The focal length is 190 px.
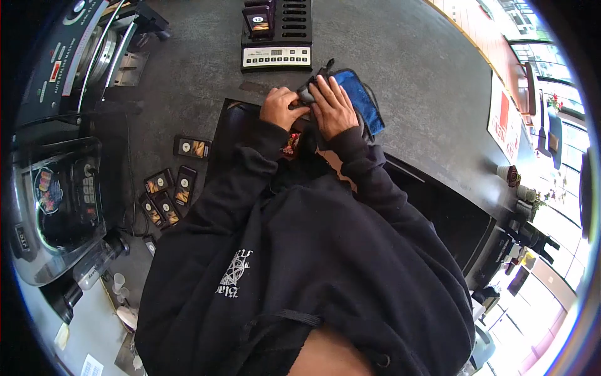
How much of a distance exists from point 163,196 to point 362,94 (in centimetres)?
52.7

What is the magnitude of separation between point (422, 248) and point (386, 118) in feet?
0.995

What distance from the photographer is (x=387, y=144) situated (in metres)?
0.411

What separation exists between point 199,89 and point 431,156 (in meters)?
0.599

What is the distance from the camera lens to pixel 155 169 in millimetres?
375

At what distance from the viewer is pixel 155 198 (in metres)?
0.393

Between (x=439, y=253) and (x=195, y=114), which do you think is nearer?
(x=439, y=253)

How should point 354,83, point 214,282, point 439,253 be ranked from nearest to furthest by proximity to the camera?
point 214,282, point 439,253, point 354,83

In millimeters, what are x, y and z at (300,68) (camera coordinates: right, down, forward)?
(1, -264, 338)

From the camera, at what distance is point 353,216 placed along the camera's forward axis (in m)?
0.247

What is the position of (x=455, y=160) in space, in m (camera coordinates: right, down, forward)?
(0.468, -0.105, 0.434)

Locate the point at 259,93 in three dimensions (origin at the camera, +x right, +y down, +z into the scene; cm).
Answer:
(-8.6, -21.3, 35.6)

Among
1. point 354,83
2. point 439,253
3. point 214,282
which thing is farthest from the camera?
point 354,83

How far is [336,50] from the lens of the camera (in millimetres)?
331

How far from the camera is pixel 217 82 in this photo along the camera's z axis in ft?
1.105

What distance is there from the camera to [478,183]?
1.551 ft

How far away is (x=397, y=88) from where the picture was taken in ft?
1.200

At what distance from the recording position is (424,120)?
0.394 meters

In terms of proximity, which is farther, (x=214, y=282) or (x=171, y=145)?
(x=171, y=145)

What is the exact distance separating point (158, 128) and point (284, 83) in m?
0.318

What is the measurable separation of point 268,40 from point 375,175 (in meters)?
0.348

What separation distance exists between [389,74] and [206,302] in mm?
538
